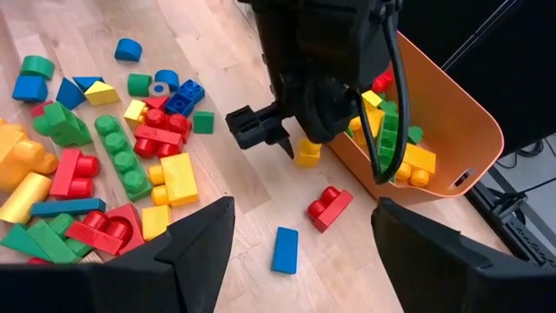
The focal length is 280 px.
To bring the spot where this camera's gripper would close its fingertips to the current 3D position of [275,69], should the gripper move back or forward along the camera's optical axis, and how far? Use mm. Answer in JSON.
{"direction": "forward", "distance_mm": 174}

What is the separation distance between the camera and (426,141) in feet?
1.584

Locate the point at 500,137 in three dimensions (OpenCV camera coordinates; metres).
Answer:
(0.308, -0.028, 0.386)

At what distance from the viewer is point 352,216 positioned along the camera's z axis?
16.94 inches

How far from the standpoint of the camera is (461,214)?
1.529 ft

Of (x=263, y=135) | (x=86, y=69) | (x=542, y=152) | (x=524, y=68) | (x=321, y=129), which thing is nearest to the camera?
(x=321, y=129)

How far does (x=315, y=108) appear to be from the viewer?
0.282 metres

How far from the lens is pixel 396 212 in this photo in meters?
0.090

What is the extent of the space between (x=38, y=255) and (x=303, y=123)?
1.075 feet

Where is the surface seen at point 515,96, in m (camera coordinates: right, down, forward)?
(1.069, -0.276, 1.256)

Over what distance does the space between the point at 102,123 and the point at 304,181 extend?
0.974 feet

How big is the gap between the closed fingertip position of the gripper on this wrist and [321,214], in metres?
0.292

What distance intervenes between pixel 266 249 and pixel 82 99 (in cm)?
35.5

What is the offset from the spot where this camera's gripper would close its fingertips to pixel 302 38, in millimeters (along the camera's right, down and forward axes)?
(9, -117, 122)

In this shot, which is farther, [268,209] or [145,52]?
[145,52]

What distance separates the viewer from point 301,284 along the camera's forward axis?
0.374 metres

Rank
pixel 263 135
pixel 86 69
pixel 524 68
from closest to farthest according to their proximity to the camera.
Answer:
pixel 263 135
pixel 86 69
pixel 524 68

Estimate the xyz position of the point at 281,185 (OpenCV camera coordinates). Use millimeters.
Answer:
(4, 42, 431)

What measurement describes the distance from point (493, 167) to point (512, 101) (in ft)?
1.591

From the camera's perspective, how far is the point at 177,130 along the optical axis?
40.8 centimetres

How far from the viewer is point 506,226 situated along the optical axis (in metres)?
0.453

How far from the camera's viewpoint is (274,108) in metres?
0.328

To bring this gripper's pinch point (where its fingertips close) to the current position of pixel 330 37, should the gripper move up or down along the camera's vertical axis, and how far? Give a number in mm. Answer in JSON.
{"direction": "up", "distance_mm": 109}

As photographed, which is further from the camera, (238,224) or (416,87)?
(416,87)

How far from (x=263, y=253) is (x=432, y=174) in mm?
296

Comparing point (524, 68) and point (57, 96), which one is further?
point (524, 68)

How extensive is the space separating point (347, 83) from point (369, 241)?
275mm
